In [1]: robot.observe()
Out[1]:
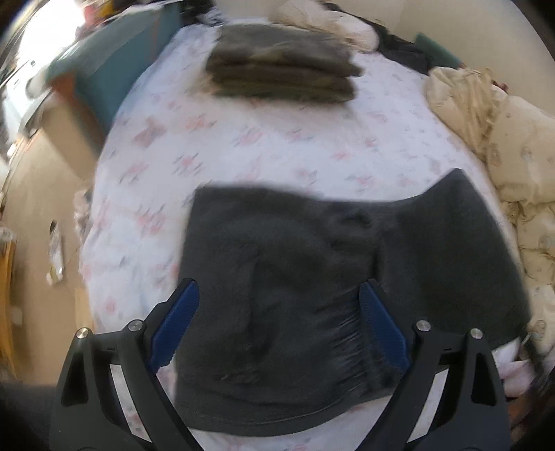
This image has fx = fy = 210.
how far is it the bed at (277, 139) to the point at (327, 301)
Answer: around 271 mm
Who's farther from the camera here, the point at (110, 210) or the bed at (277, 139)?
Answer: the bed at (277, 139)
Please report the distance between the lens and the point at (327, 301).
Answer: around 195 mm
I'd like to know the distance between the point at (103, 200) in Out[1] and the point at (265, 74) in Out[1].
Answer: around 338 mm
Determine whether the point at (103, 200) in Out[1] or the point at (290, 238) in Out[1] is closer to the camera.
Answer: the point at (290, 238) in Out[1]
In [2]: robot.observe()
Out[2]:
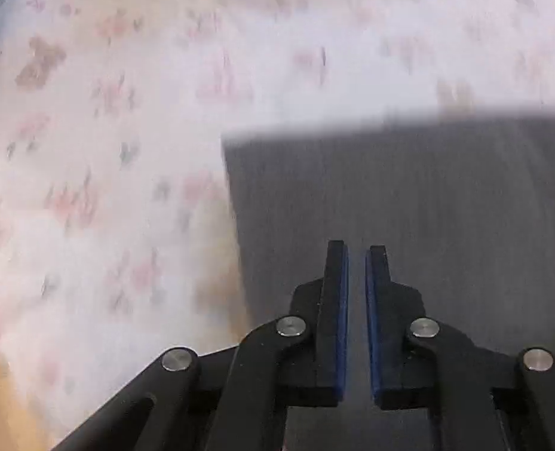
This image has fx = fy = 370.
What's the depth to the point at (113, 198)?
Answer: around 269 mm
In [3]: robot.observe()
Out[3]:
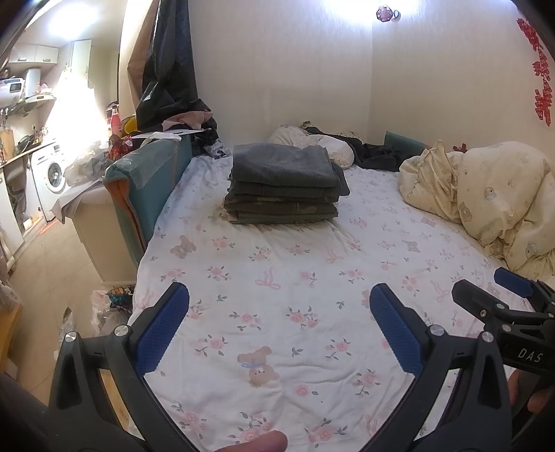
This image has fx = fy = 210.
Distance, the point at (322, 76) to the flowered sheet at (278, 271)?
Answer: around 1621 mm
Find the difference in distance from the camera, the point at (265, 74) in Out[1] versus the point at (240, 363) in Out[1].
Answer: around 140 mm
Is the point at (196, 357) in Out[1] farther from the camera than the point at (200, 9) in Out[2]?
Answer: no
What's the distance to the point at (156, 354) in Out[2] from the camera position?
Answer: around 229 mm
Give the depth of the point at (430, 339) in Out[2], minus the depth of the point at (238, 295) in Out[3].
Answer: -302 mm
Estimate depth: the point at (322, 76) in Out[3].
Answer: around 1390 mm
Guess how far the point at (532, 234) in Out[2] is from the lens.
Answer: around 202 mm
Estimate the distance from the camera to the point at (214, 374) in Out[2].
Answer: around 75 mm
